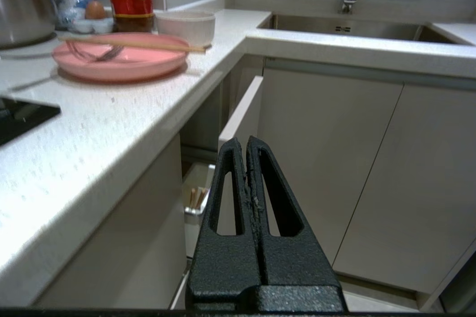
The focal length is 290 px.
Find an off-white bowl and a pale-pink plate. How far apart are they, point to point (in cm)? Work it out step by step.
Off-white bowl: at (190, 25), depth ≈ 50.5 cm
Pale-pink plate: at (92, 70), depth ≈ 35.5 cm
Gap in the image plane ≈ 16.4 cm
Depth gap = 50.5 − 35.5 = 15.0 cm
Straight-line distance = √(gap in the image plane² + depth gap²) = √(16.4² + 15.0²) = 22.2 cm
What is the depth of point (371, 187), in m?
0.819
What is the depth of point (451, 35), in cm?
75.1
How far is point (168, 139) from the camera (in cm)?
33.1
